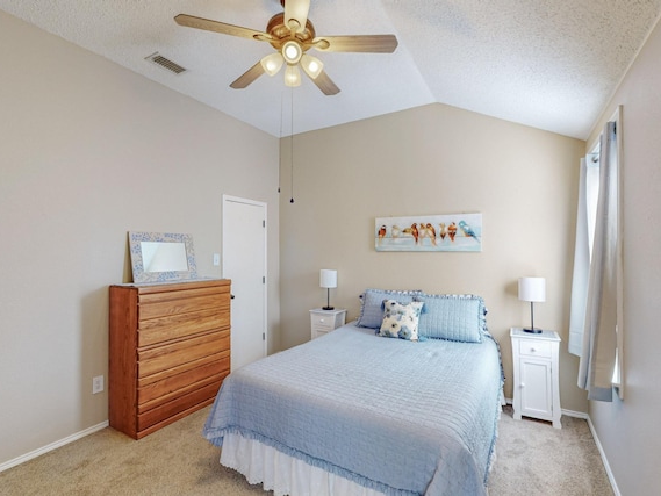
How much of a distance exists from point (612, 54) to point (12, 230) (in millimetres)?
3736

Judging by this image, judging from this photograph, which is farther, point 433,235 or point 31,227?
point 433,235

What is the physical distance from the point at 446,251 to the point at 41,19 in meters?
3.71

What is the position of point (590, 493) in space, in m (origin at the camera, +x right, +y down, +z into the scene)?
(1.52, 1.43, 1.90)

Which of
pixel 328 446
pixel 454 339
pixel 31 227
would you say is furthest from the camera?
pixel 454 339

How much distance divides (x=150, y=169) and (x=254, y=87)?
1236 millimetres

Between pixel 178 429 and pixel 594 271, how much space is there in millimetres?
3177

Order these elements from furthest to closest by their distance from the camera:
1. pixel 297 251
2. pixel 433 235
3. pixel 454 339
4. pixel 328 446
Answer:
pixel 297 251
pixel 433 235
pixel 454 339
pixel 328 446

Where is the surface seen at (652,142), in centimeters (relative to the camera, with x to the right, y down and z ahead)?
(143, -47, 144)

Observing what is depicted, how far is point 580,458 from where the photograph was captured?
7.33 ft

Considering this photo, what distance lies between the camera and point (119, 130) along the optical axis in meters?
2.82

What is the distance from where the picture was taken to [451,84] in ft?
9.39

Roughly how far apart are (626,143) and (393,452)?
2.01 metres

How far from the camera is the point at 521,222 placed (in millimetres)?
3085

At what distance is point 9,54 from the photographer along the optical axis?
7.35 feet

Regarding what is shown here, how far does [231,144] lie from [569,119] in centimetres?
329

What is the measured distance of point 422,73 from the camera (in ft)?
9.43

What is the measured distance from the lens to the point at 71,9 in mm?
2187

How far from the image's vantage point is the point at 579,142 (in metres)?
2.89

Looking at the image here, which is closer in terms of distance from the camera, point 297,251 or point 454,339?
point 454,339

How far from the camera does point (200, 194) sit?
11.5 feet

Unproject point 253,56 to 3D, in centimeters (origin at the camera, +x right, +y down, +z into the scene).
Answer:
(-61, -154, 267)

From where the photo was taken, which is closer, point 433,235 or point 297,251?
point 433,235
